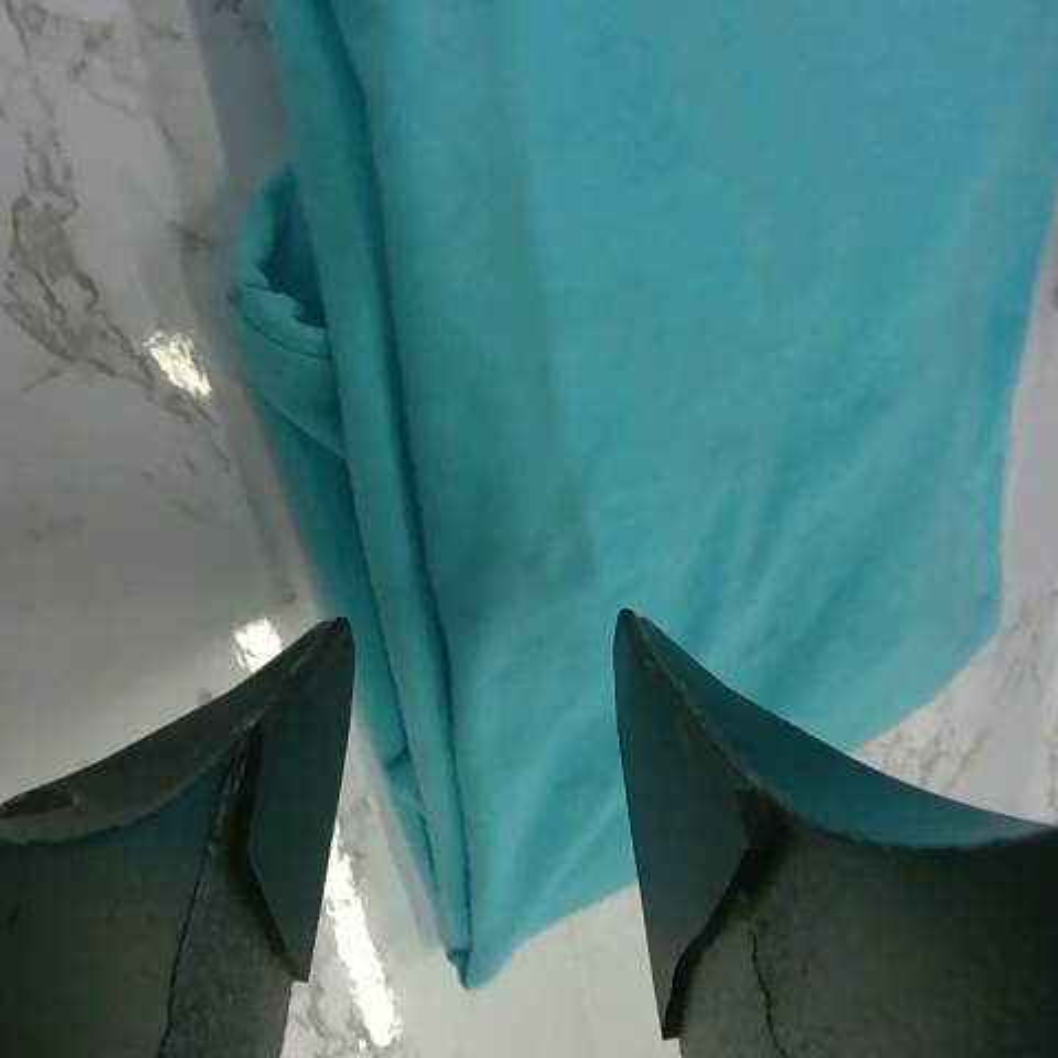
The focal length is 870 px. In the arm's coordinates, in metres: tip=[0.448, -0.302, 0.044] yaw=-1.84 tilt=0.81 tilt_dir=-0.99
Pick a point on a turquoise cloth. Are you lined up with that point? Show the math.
Turquoise cloth: at (635, 298)
Spot straight below the gripper: (461, 630)
Error right in the image ≈ 0.036 m
Error up in the image ≈ 0.056 m
Image right, in the arm's axes = (cos(yaw), sin(yaw)) = (cos(-1.84), sin(-1.84)) = (-0.266, -0.964)
Image up, in the arm's axes = (-sin(yaw), cos(yaw)) = (0.964, -0.266)
Move = error right * image right + error up * image up = 0.036 * (-0.266, -0.964) + 0.056 * (0.964, -0.266) = (0.044, -0.050) m
Target = tip + move = (0.448, -0.302) + (0.044, -0.050) = (0.492, -0.352) m
Length of the move = sqrt(0.044^2 + (-0.050)^2) = 0.067 m
Lined up (within 0.02 m)? 0.067 >= 0.02, so no
